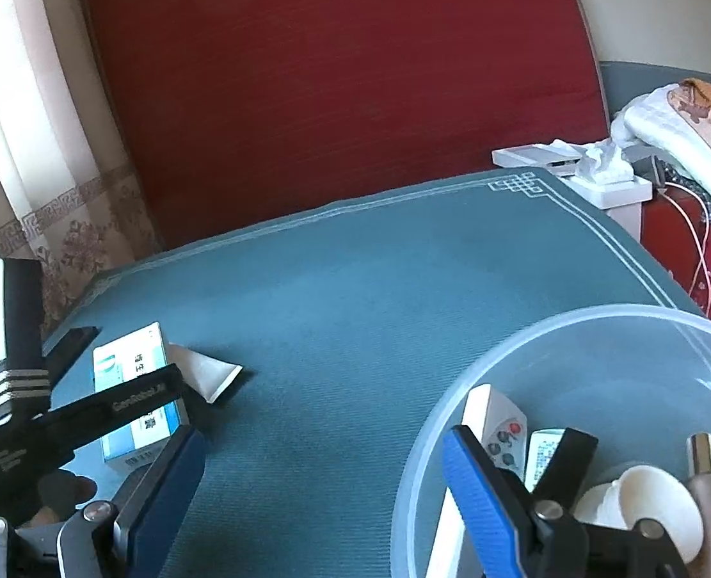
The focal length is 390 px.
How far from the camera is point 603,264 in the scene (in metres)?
0.29

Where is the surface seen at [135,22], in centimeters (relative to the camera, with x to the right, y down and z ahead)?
(-67.8, -90.1, 91.7)

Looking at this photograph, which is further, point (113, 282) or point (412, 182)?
point (412, 182)

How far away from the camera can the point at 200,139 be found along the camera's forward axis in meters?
1.11

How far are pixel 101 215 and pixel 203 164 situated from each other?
1.343ft

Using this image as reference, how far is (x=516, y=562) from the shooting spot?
0.06 m

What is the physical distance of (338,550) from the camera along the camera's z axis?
15.6 centimetres

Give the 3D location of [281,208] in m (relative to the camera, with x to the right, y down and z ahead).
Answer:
(-0.231, -0.258, 1.230)

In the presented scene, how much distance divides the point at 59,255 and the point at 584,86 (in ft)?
5.62

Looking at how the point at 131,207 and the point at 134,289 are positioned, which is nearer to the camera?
the point at 134,289

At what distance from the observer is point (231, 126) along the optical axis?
43.70 inches

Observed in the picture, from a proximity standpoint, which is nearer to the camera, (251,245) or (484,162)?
(251,245)

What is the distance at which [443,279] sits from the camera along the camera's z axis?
332mm

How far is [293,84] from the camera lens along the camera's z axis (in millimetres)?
1081

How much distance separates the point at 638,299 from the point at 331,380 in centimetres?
24.2

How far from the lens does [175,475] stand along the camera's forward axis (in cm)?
8.1

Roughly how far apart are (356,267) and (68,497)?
0.31 meters
